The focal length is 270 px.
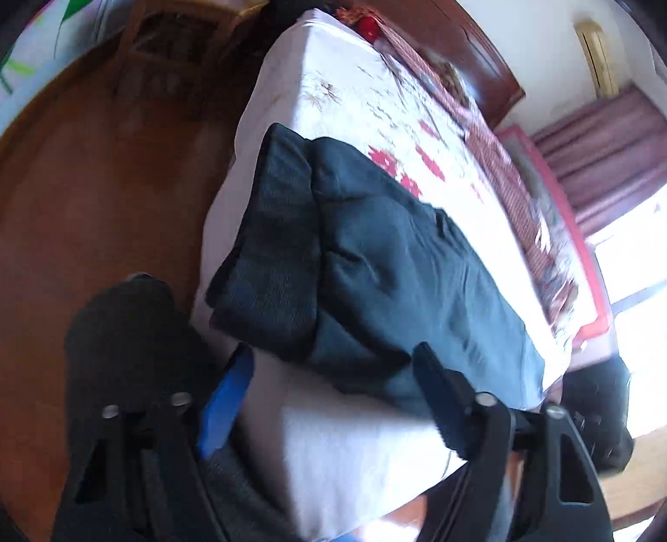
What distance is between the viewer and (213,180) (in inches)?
28.59

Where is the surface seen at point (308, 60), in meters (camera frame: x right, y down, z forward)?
(-0.044, -0.371, 0.356)

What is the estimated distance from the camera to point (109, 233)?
19.10 inches

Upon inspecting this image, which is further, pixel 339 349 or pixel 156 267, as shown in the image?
pixel 156 267

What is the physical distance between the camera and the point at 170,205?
2.027 ft

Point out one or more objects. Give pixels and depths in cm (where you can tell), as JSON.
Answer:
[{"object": "white flower-printed bed", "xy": [367, 90], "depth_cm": 44.8}, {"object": "wooden floor", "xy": [74, 205]}, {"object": "dark navy fabric pants", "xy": [375, 249], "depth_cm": 14.9}]

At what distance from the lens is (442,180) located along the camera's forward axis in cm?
44.6

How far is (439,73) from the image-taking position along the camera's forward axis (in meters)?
1.185

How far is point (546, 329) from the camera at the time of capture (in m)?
0.692

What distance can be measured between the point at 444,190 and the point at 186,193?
666mm

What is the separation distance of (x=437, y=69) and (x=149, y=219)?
1.695 metres

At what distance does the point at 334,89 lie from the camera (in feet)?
1.147

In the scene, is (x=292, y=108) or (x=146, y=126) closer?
(x=292, y=108)

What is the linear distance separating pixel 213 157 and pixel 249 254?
0.824 meters

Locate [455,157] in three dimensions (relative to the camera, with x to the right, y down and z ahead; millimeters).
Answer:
(335, -316, 630)

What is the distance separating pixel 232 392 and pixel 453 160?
70.2 cm

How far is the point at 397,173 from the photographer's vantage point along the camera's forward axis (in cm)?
33.0

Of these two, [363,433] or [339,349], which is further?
[363,433]
